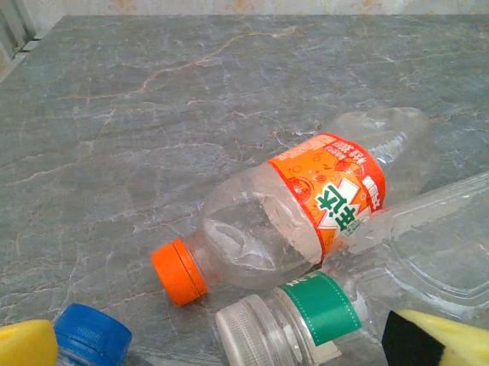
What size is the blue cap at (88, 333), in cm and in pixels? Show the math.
Real size ~ 2.9 cm
Endpoints: (59, 318), (125, 353)
Size in pixels = sqrt((125 - 59)**2 + (353 - 318)**2) = 75 px
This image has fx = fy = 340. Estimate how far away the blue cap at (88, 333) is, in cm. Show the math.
Distance = focal length * real size / size in pixels = 340 * 2.9 / 75 = 13.1 cm
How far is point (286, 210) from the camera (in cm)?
15.0
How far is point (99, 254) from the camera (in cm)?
19.5
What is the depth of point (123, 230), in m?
0.205
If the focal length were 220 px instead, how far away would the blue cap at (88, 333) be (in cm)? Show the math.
Distance = focal length * real size / size in pixels = 220 * 2.9 / 75 = 8.5 cm
